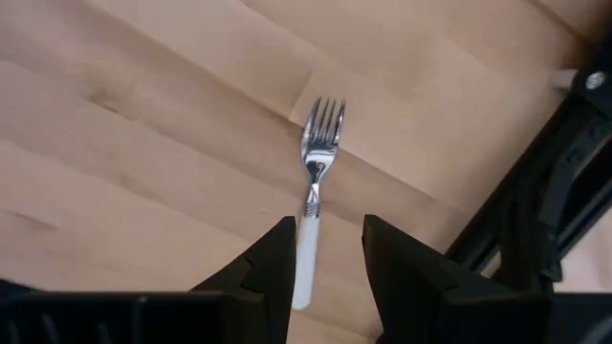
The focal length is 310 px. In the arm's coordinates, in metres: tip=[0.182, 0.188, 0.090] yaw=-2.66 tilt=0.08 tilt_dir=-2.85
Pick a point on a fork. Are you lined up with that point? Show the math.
Fork: at (323, 124)
Spot straight below the gripper: (307, 145)
Gap right in the picture: about 0.011 m
Gap up in the picture: about 0.014 m
Picture right, in the arm's axes = (cos(yaw), sin(yaw)) = (cos(-2.66), sin(-2.66)) = (-0.886, -0.463)
Picture up, in the arm's axes = (-sin(yaw), cos(yaw)) = (0.463, -0.886)
Move = gap right * picture right + gap up * picture up = 0.011 * (-0.886, -0.463) + 0.014 * (0.463, -0.886) = (-0.003, -0.017) m
Target = tip + move = (0.182, 0.188) + (-0.003, -0.017) = (0.179, 0.171) m
Length of the move = sqrt((-0.003)^2 + (-0.017)^2) = 0.017 m
Lined up (within 0.02 m)? 0.017 < 0.02, so yes
